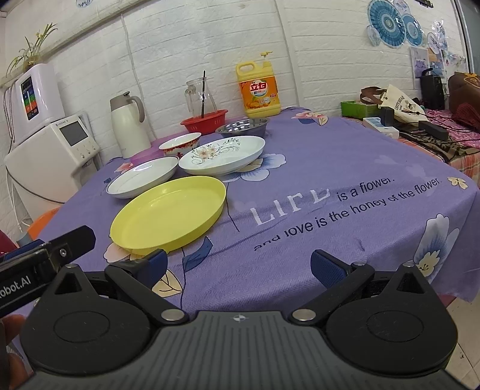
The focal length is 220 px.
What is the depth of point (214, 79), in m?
0.85
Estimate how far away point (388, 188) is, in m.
0.24
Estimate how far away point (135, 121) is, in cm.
77.2
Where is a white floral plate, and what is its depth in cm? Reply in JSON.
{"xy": [219, 157], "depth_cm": 48.9}
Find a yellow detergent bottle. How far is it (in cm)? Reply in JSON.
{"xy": [257, 83], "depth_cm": 78.0}
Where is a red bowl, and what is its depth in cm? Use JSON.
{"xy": [205, 125], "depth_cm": 76.0}
